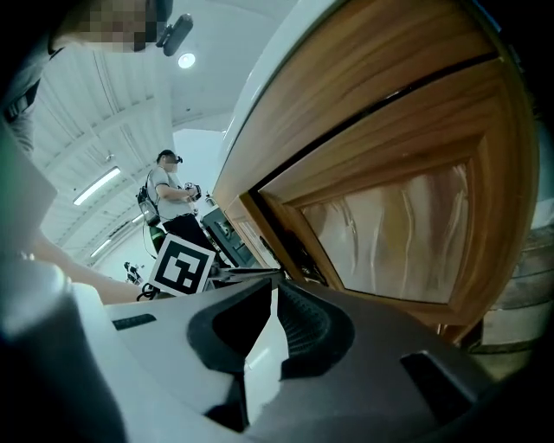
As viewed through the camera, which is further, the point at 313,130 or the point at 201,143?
the point at 201,143

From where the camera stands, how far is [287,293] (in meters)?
0.098

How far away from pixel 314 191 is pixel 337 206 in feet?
0.092

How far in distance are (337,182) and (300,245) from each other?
12.2 centimetres

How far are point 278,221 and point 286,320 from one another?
0.472 ft

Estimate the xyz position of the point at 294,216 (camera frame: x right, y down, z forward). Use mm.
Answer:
(28, -1, 182)

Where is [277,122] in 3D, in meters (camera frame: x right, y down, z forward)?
(0.003, -0.094, 0.114)

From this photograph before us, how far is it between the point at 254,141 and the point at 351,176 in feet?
0.402

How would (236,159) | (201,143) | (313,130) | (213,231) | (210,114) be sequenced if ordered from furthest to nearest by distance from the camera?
(210,114)
(201,143)
(213,231)
(236,159)
(313,130)

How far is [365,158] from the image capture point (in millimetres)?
80

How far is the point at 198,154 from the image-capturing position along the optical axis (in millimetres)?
3187

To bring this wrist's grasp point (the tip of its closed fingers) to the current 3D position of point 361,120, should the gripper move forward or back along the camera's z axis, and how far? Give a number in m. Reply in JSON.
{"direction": "back", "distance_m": 0.040}

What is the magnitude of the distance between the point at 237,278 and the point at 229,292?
0.113 m

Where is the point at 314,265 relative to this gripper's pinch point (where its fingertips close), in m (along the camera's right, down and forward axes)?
(0.075, 0.028, 0.101)

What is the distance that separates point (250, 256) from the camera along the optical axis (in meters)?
1.222

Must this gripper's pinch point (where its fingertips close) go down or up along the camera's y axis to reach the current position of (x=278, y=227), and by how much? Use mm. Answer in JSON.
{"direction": "up", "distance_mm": 36}

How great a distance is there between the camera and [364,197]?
10.1 cm

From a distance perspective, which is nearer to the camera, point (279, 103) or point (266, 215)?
point (279, 103)

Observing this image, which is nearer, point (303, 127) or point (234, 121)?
point (303, 127)

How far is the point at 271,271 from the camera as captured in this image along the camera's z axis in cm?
22.3

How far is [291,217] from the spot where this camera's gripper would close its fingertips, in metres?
0.101

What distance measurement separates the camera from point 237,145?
18.0 cm

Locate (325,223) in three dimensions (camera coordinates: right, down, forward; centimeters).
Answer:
(6.2, 0.8, 15.1)

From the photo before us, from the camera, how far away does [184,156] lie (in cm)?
290.8

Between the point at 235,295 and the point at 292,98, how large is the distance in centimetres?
15.8

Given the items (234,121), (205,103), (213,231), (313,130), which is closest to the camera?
(313,130)

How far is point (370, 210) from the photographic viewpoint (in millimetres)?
103
